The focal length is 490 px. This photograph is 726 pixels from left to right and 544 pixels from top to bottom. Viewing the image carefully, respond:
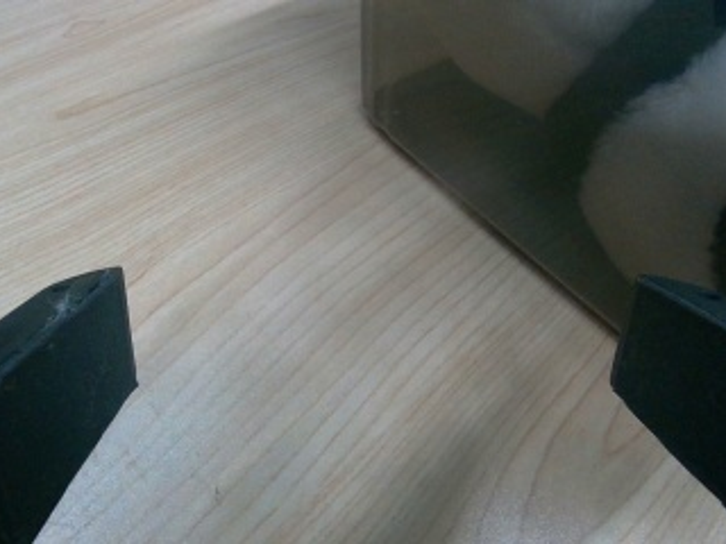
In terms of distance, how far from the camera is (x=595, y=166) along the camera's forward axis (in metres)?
0.115

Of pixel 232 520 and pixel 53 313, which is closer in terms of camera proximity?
pixel 53 313

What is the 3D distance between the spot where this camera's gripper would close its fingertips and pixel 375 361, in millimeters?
38

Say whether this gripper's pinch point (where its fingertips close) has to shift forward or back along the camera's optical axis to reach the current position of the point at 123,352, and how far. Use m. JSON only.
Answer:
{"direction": "back", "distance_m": 0.028}

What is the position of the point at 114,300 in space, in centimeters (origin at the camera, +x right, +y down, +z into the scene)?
(-4.3, 0.5, 8.2)

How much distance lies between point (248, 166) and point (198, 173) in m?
0.019

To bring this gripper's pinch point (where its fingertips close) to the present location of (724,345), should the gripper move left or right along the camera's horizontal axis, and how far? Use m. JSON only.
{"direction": "right", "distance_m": 0.049}

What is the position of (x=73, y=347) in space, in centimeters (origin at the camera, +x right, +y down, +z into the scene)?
(-4.3, 1.1, 7.0)

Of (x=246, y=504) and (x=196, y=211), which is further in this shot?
(x=196, y=211)

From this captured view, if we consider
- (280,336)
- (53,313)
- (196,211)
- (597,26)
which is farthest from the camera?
(196,211)

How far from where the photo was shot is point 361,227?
0.570 feet

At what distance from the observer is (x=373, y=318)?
0.503 feet

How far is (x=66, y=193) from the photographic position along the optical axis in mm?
169

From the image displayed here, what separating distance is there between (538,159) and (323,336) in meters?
0.079

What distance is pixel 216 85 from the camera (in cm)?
21.2

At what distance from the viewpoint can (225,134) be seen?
19.4 centimetres

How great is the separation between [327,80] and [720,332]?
0.613 feet

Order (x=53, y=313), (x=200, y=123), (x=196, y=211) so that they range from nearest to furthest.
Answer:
(x=53, y=313), (x=196, y=211), (x=200, y=123)

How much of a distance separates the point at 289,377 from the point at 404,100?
0.348 ft

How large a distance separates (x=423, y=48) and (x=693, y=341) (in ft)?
0.391

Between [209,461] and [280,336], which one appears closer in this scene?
[209,461]

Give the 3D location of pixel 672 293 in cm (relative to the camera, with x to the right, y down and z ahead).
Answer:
(4.9, 0.3, 8.1)

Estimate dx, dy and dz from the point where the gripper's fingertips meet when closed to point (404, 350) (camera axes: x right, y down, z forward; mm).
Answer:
(11, 17, 36)

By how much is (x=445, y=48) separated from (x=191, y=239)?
10.1 centimetres

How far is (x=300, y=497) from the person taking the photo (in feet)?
0.402

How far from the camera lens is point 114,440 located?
4.90 inches

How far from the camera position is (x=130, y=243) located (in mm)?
160
